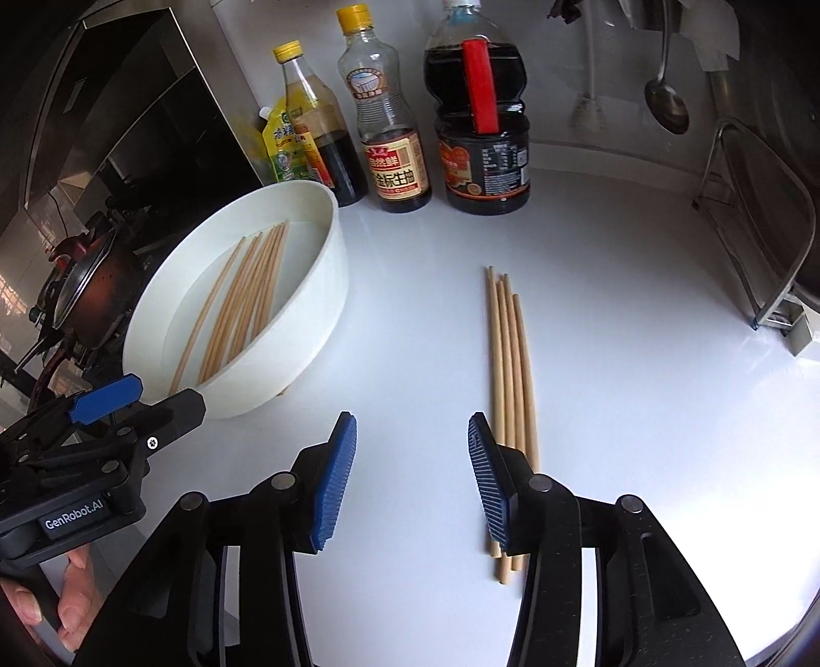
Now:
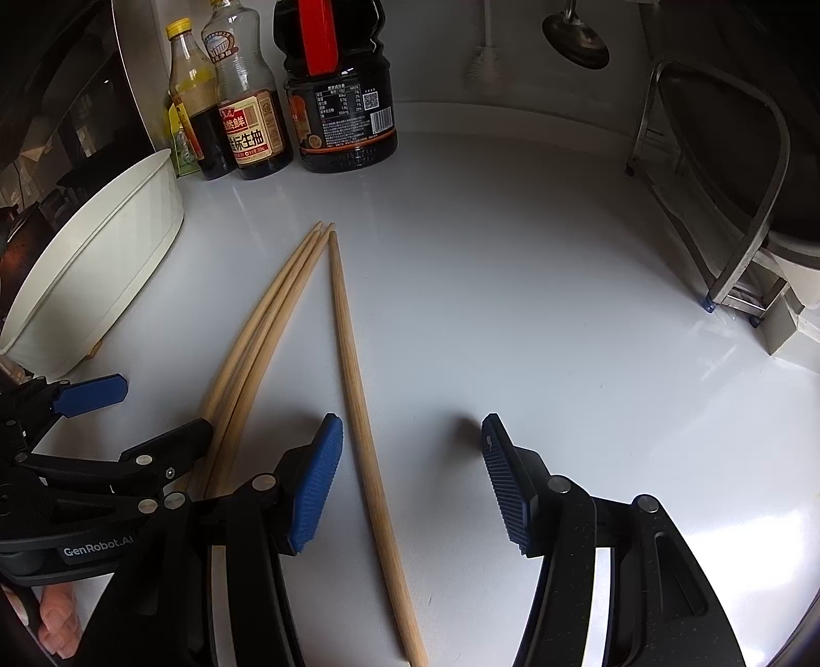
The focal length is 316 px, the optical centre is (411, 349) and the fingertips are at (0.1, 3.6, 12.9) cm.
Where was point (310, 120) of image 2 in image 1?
[473, 171]
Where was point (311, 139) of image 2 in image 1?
[470, 186]
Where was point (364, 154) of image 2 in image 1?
[511, 201]
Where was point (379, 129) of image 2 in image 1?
[524, 181]
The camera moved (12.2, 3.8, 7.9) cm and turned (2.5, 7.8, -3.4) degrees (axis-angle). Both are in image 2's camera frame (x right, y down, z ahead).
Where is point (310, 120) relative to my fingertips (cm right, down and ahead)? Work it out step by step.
In image 1: (473, 171)
Lens distortion: too large to triangulate
Estimated depth ≈ 21.4 cm
Right of the camera ≈ -8.9 cm
Down from the camera ≈ -20.3 cm
Offset = (right, down, depth) - fingertips = (-8.9, -20.3, 21.4) - (0.1, 3.6, 12.9) = (-9.0, -23.9, 8.5) cm
Between the fingers? no
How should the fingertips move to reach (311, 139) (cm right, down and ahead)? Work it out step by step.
In image 1: (470, 186)
Lens distortion: too large to triangulate
Estimated depth ≈ 23.2 cm
Right of the camera ≈ -9.2 cm
Down from the camera ≈ -19.3 cm
Offset = (right, down, depth) - fingertips = (-9.2, -19.3, 23.2) - (0.1, 3.6, 12.9) = (-9.3, -22.9, 10.3) cm
Between the fingers? no
